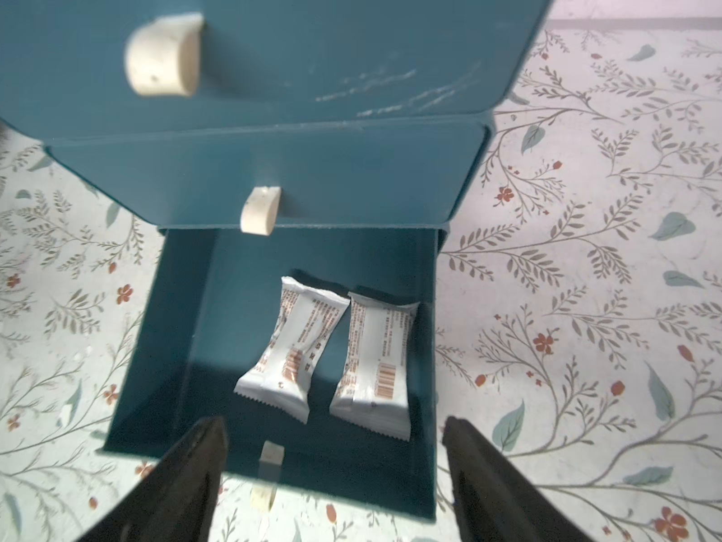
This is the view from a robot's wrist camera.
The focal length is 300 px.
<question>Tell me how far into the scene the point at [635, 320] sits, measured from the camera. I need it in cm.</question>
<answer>~23.1 cm</answer>
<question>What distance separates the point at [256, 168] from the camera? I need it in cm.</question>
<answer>~13.0 cm</answer>
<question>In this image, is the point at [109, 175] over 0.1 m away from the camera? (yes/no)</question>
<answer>yes</answer>
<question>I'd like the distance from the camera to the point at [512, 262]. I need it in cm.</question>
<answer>~24.8 cm</answer>
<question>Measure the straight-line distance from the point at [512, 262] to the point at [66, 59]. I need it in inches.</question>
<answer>~10.7 in</answer>
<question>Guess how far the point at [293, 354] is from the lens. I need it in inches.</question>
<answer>~8.9 in</answer>
